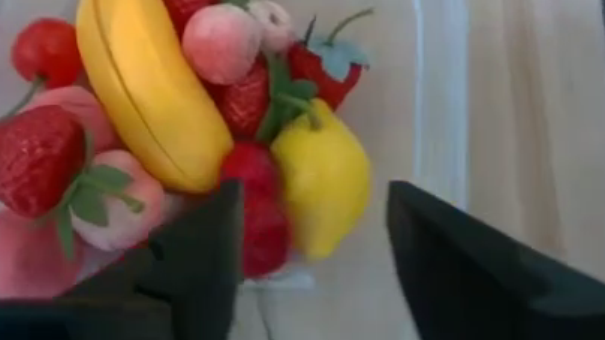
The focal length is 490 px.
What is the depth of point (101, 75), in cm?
15.9
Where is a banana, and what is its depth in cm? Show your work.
Position in the image: (146, 72)
Edge pixels: (104, 107), (187, 65)
Size in pixels = √((187 − 104)² + (107 − 65)²) = 93 px
Physical size ≈ 3.1 cm
Distance = focal length × physical size / size in pixels = 490 × 3.1 / 93 = 16.3 cm
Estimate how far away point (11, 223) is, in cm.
14.4
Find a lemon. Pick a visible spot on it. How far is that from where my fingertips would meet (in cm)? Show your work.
Where the fingertips would meet: pixel (317, 201), depth ≈ 11.0 cm
Lemon: pixel (324, 174), depth ≈ 17.8 cm
Forward = object depth − fingertip depth = 17.8 − 11.0 = 6.8 cm
Right of the fingertips ≈ 0.9 cm
Down from the fingertips ≈ 0.2 cm
Distance = √(forward² + right² + down²) = √(6.8² + 0.9² + 0.2²) = 6.9 cm
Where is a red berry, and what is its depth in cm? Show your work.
Position in the image: (261, 201)
Edge pixels: (240, 140), (273, 270)
Size in pixels = √((273 − 240)² + (270 − 140)²) = 134 px
Physical size ≈ 4.5 cm
Distance = focal length × physical size / size in pixels = 490 × 4.5 / 134 = 16.5 cm
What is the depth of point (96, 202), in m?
0.14
